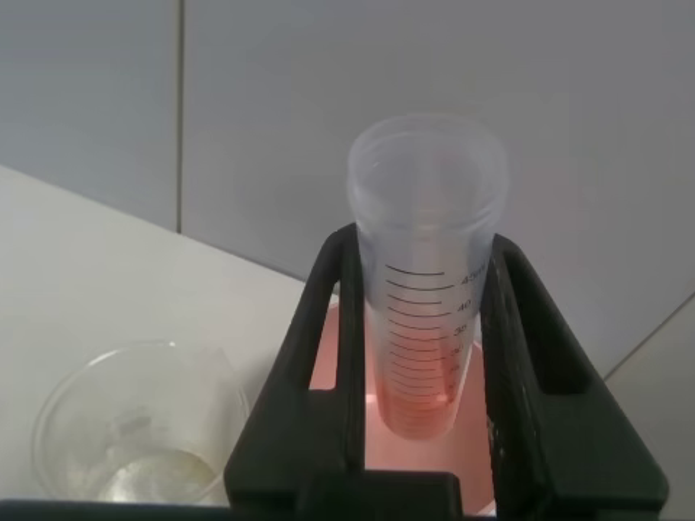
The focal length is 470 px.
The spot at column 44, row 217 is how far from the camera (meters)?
0.396 m.
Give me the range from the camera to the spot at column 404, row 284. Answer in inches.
4.4 in.
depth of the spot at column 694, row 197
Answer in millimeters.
282 mm.
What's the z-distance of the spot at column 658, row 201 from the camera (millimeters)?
290 mm.
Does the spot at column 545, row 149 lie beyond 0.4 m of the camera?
No.
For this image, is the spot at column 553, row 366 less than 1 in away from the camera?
No.
